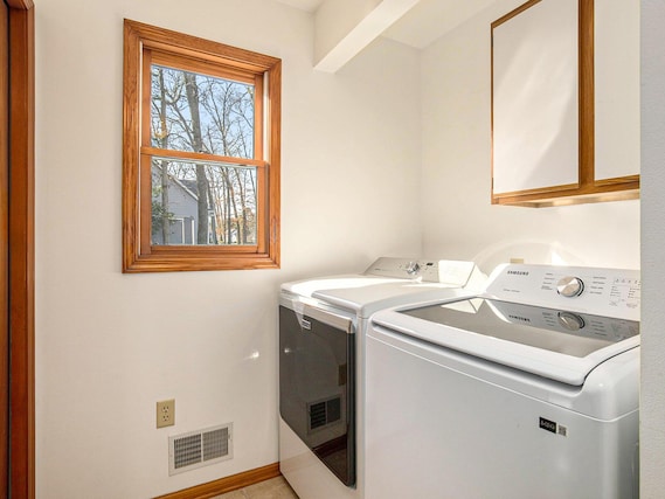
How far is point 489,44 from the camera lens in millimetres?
1973

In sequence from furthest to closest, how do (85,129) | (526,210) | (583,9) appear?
1. (526,210)
2. (85,129)
3. (583,9)

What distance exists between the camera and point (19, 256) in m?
1.32

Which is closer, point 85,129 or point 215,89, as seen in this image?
point 85,129

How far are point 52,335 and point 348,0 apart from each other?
75.7 inches

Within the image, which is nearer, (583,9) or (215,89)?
(583,9)

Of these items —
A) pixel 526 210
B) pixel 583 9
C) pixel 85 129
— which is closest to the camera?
pixel 583 9

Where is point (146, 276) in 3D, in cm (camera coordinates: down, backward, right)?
(12, -162, -83)

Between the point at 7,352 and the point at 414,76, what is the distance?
8.35 feet

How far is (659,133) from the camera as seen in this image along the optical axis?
513mm

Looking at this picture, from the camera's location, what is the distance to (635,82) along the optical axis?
3.71 ft

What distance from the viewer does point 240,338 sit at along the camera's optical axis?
1.83 meters

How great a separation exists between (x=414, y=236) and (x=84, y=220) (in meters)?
1.81

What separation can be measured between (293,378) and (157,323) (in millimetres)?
672

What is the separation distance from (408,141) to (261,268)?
1.28m

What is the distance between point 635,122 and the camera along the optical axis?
3.73 ft

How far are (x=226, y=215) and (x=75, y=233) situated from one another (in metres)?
0.66

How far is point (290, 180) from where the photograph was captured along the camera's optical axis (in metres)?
1.95

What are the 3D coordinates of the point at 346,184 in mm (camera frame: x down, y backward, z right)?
(-381, -2134, 81)

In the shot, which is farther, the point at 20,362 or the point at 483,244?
the point at 483,244

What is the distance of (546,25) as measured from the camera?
1357 millimetres

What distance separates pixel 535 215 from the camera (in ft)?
5.82

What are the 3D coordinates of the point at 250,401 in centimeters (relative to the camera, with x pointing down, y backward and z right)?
(78, -186, -42)
